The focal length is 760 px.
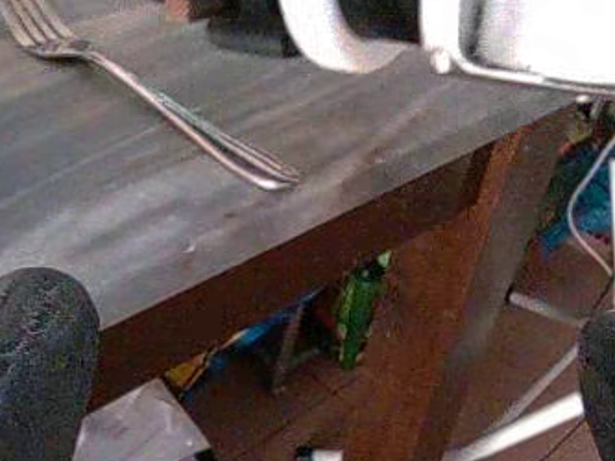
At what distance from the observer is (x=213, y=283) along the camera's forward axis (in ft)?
0.73

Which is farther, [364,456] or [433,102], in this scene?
[364,456]

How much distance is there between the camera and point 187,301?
0.720ft

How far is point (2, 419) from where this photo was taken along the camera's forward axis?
2.67 inches

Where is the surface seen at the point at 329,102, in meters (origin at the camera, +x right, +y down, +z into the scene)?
(0.008, -0.048, 0.285)

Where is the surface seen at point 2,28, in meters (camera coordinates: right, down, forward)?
(-0.127, -0.084, 0.311)

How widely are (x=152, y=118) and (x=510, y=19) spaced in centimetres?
14.1

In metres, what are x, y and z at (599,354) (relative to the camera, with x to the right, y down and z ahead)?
(0.038, 0.016, 0.097)

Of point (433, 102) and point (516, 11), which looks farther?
point (433, 102)

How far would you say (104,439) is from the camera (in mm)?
685

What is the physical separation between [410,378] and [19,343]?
1.499 feet

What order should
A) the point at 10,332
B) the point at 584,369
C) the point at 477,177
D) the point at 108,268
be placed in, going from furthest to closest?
the point at 477,177
the point at 108,268
the point at 584,369
the point at 10,332

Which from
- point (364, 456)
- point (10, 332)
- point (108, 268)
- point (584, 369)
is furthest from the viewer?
point (364, 456)

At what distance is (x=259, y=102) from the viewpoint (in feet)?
0.92

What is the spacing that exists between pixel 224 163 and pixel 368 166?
5.0cm

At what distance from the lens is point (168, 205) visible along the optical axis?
221 millimetres

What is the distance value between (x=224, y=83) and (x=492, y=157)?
0.17m

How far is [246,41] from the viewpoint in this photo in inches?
7.94

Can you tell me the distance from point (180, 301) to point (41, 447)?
0.14 metres

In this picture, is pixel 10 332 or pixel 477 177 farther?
pixel 477 177

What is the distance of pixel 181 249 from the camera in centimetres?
21.0

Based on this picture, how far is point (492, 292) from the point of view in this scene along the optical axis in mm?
484

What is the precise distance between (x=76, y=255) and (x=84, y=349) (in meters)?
0.11
